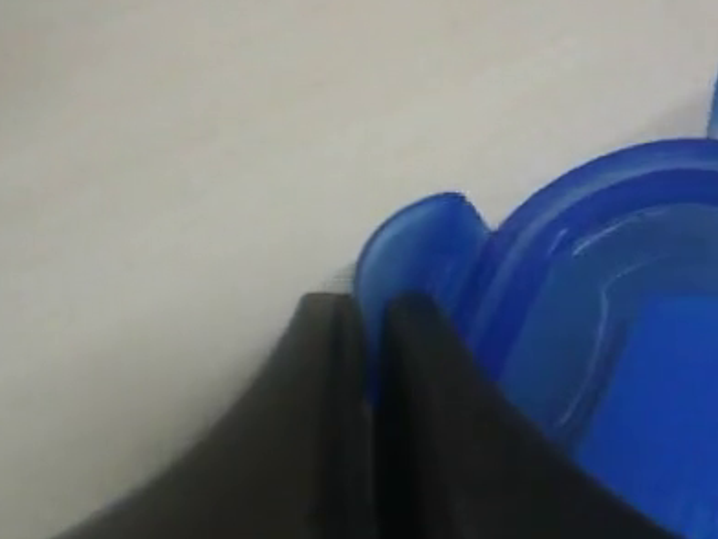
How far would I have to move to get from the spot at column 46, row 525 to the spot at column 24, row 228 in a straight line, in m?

0.042

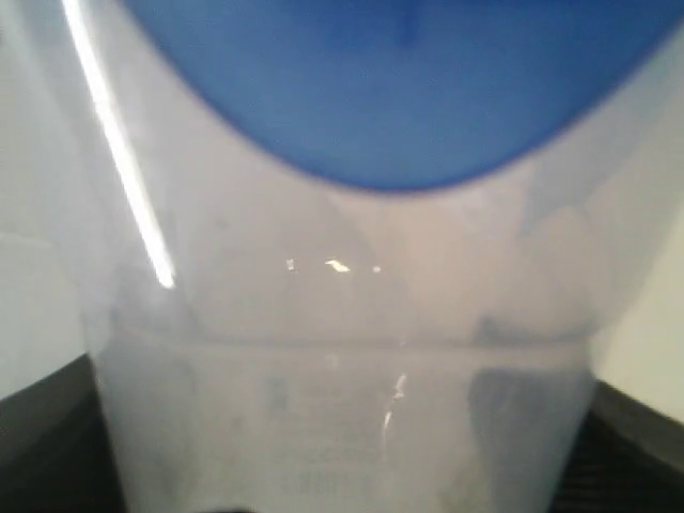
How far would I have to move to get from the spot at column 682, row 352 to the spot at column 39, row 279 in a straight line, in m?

0.457

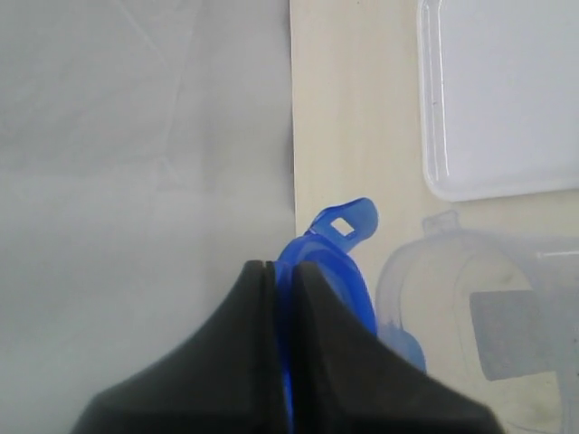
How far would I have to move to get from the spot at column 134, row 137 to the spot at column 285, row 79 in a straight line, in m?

0.230

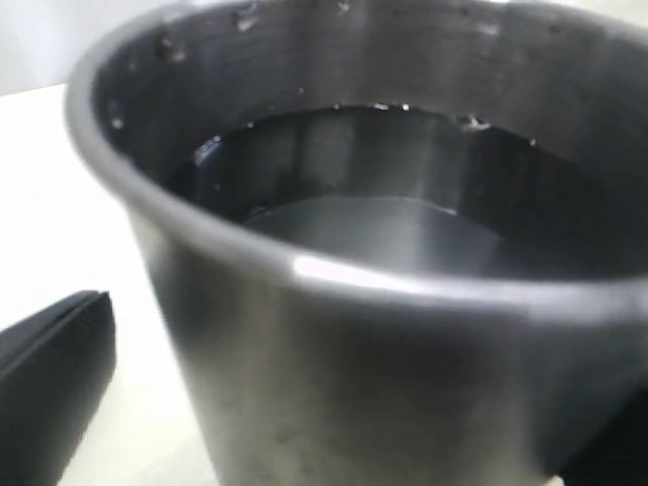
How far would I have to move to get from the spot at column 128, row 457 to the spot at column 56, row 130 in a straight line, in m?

0.256

